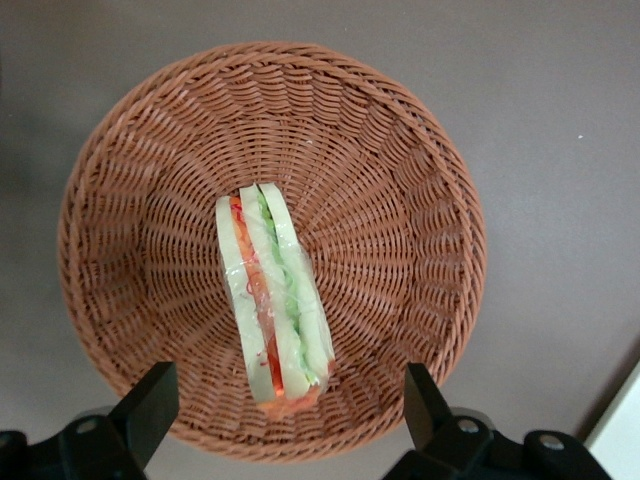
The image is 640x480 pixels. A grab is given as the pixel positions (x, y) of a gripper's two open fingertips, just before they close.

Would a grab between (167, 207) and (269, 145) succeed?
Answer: No

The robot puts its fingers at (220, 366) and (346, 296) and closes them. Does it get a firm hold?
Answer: Yes

